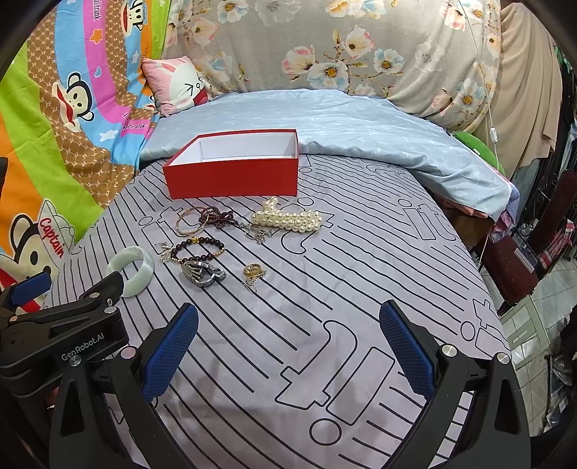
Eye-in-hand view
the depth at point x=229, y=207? 0.335 metres
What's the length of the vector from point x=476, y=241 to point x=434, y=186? 0.336 metres
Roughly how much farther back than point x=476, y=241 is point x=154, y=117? 0.131 metres
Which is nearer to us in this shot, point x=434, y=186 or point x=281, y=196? point x=281, y=196
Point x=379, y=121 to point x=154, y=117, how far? 0.925 metres
